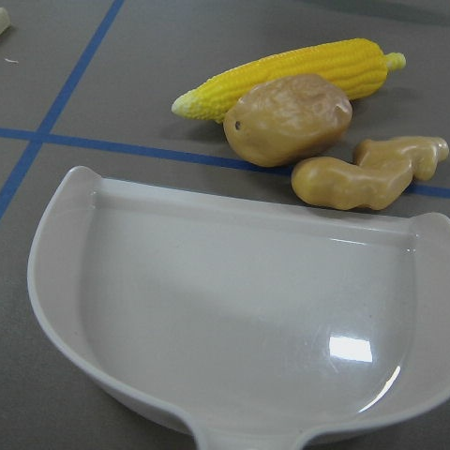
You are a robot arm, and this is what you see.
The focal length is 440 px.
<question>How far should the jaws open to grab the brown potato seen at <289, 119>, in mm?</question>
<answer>55 millimeters</answer>
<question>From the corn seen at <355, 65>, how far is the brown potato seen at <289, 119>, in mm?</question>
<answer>108 millimeters</answer>
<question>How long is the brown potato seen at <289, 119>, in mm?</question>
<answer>88 millimeters</answer>
